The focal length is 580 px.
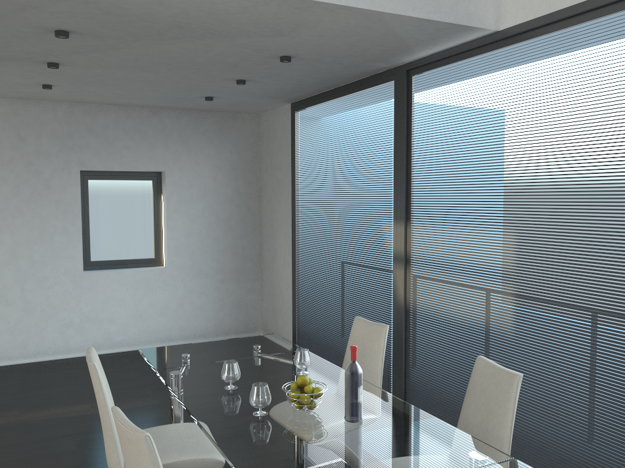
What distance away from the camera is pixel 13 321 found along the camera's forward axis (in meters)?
5.93

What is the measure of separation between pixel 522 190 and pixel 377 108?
1.68 meters

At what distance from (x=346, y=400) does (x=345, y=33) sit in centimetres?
225

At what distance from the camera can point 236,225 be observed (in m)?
6.98

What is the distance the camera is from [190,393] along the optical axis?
2.85 metres

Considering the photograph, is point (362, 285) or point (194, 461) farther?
point (362, 285)

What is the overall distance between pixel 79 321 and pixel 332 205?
3.03 metres

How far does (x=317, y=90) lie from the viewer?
18.0ft

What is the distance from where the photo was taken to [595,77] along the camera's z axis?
3.02 meters

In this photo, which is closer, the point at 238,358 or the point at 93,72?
the point at 238,358

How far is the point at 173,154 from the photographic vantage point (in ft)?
21.6

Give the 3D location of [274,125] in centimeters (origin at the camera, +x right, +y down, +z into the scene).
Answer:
(-43, -123, 664)

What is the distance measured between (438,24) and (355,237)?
7.12 ft

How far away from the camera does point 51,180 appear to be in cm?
603

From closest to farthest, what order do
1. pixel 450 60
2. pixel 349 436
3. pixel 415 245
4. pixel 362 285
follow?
pixel 349 436 → pixel 450 60 → pixel 415 245 → pixel 362 285

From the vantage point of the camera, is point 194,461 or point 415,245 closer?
point 194,461

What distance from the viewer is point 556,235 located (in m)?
3.23

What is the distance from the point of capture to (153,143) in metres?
6.48

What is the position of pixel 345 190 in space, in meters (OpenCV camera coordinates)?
(0.30, -0.40, 5.29)

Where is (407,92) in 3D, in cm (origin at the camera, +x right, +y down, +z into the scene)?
(72, -107, 443)

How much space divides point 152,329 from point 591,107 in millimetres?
5124

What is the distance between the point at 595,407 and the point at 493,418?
36.4 inches

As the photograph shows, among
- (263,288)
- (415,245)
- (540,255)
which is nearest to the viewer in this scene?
(540,255)
